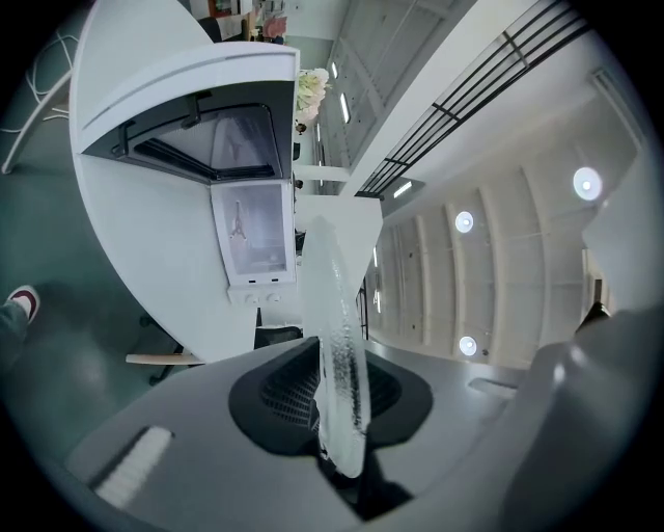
the spot at [387, 374] depth from viewpoint (inches) ... 2.5
the spot at [266, 386] depth from viewpoint (inches) ... 2.3
the spot at [393, 163] depth from viewpoint (inches) ... 114.6
the spot at [384, 128] depth from viewpoint (inches) ... 72.8
